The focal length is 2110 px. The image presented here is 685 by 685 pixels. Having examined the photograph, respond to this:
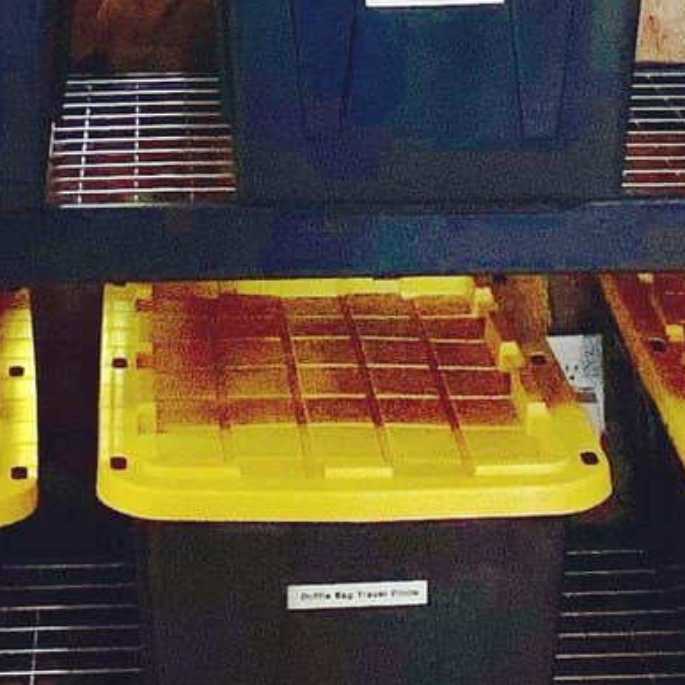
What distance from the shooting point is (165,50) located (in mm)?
2984

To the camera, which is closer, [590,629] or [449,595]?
[449,595]

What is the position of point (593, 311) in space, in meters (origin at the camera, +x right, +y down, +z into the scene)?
(0.38, -0.05, 3.16)

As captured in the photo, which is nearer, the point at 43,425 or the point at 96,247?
the point at 96,247

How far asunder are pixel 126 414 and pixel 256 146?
0.37 m

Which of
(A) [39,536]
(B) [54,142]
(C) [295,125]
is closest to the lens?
(C) [295,125]

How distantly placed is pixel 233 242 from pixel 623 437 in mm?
1060

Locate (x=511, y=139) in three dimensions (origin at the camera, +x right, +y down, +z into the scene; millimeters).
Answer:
(176, -211, 2180)

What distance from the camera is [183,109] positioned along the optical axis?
2740mm

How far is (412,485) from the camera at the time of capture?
224cm

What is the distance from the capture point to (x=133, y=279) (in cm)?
221

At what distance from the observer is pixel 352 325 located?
264 cm

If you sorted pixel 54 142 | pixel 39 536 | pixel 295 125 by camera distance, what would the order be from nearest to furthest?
1. pixel 295 125
2. pixel 54 142
3. pixel 39 536

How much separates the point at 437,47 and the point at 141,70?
3.02 feet

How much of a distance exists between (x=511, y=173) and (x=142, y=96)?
30.3 inches

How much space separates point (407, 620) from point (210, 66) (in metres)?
1.02

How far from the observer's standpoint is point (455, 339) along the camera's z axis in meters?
2.61

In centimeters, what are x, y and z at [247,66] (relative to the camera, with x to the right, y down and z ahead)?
(-10, -28, 215)

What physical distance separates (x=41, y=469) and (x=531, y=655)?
3.42 ft

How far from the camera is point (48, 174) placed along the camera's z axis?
7.48 ft

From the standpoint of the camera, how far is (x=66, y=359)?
3.13m

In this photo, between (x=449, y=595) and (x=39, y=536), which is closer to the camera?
(x=449, y=595)

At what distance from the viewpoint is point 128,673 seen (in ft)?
8.97
